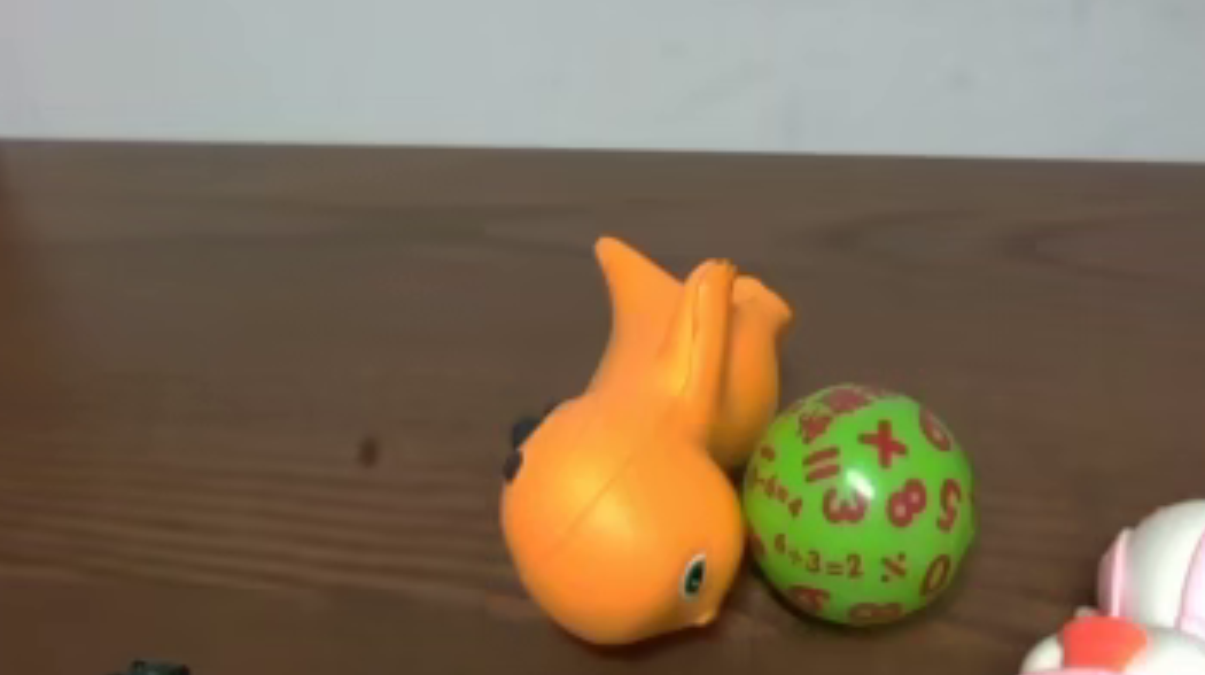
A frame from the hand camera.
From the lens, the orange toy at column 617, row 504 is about 11.6in away.
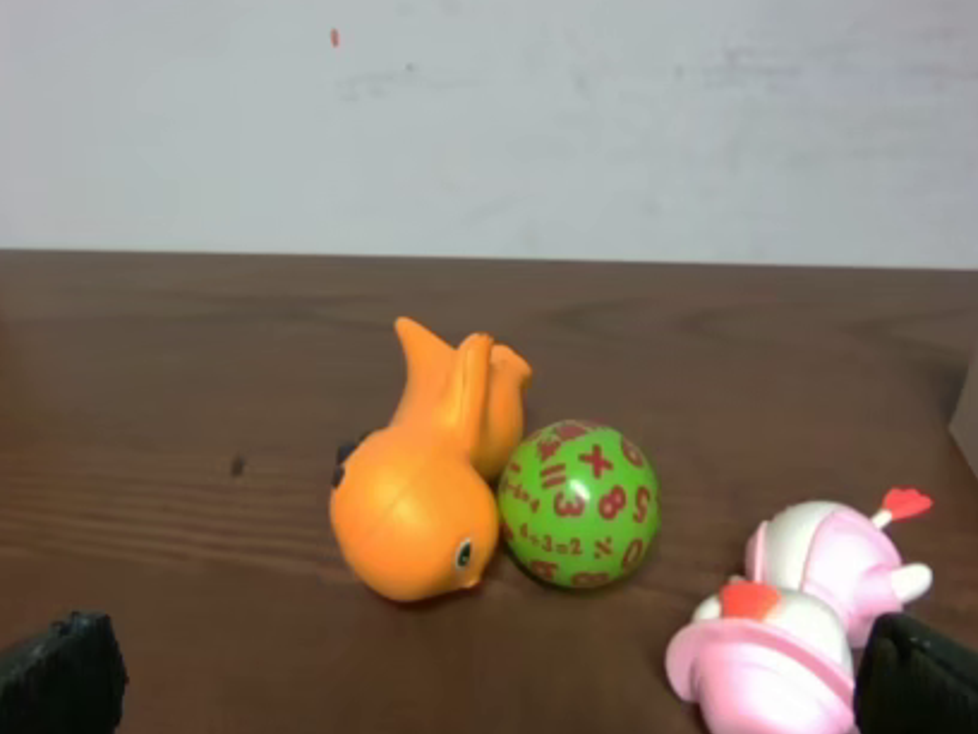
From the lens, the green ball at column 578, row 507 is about 11.6in away.
